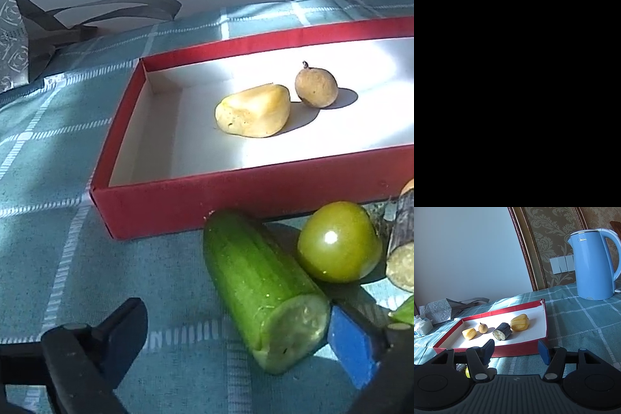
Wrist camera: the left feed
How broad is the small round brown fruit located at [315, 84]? Roughly 3.1 centimeters.
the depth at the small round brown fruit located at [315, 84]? Roughly 27.3 centimeters.
